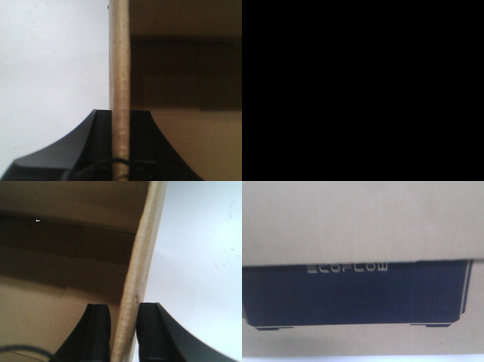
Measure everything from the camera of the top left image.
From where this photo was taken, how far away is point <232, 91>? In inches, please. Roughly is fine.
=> About 13 in
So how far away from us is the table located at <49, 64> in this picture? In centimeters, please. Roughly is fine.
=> About 37 cm
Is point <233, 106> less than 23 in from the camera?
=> Yes
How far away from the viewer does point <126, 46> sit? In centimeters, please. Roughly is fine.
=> About 9 cm
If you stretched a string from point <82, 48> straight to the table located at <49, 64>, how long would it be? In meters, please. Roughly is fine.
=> About 0.07 m
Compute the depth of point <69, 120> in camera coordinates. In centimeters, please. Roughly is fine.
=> About 35 cm
